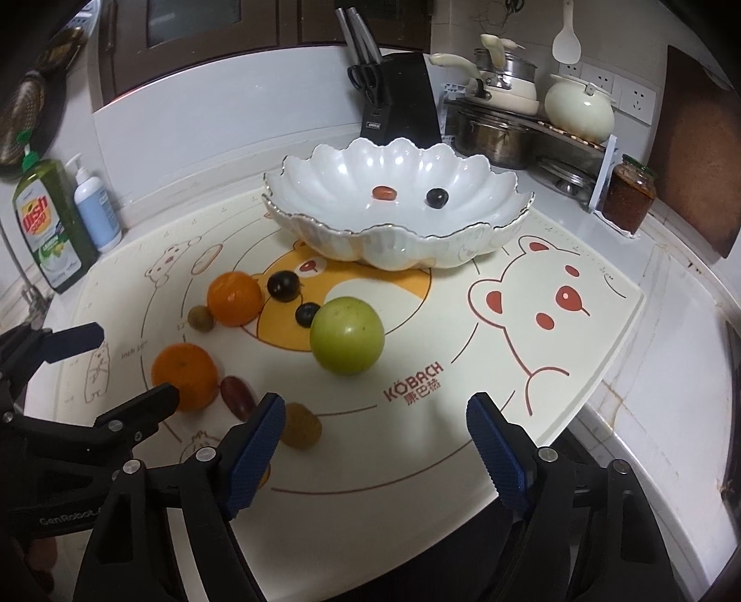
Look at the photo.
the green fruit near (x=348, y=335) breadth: 1.8 inches
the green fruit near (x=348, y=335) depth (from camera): 6.5 inches
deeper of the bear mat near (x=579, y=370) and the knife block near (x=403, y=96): the knife block
